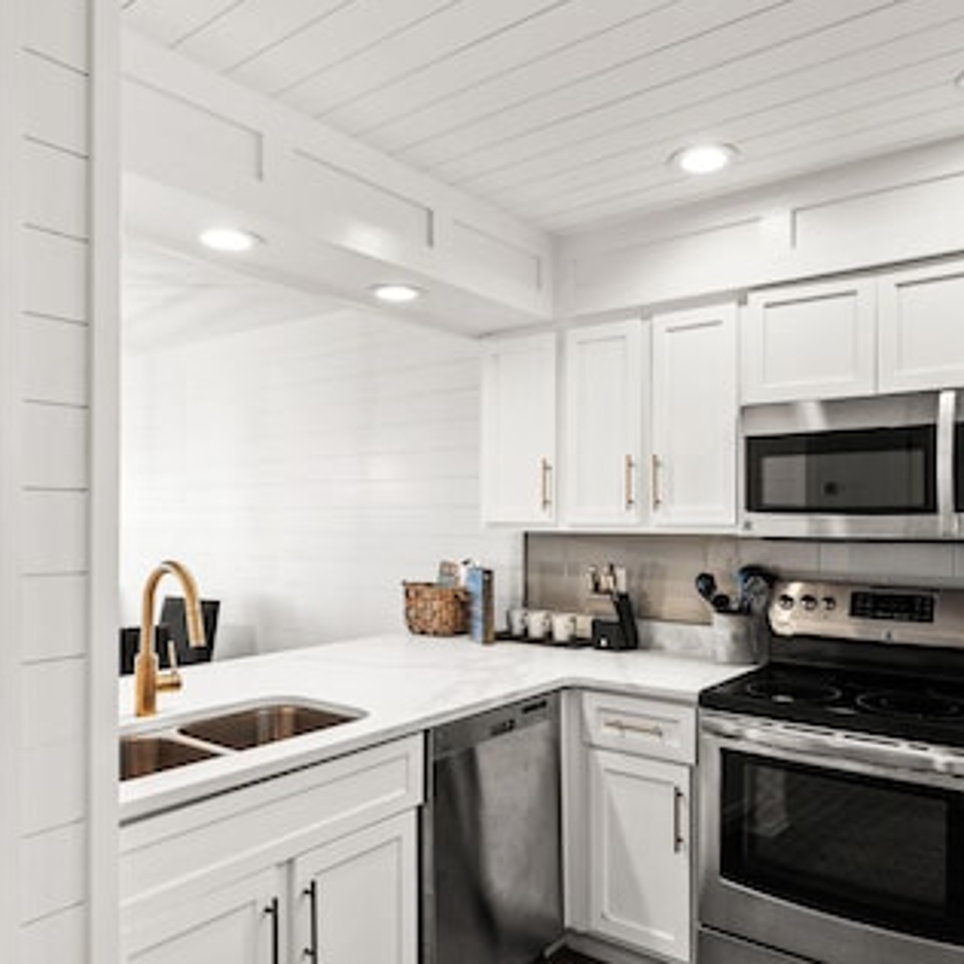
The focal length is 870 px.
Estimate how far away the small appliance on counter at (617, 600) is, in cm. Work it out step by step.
Edge pixels: (612, 563), (615, 650)
Physical size ~ 31.3 cm
Apparent size = sqrt((615 - 612)**2 + (650 - 563)**2) = 87 px
Distance from the camera = focal length * physical size / apparent size = 870 * 31.3 / 87 = 313.0 cm
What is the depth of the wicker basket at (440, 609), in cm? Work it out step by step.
Edge pixels: (402, 609), (470, 609)
Physical size ~ 26.9 cm
Apparent size = 470 - 402 = 68 px
Distance from the camera = focal length * physical size / apparent size = 870 * 26.9 / 68 = 344.2 cm
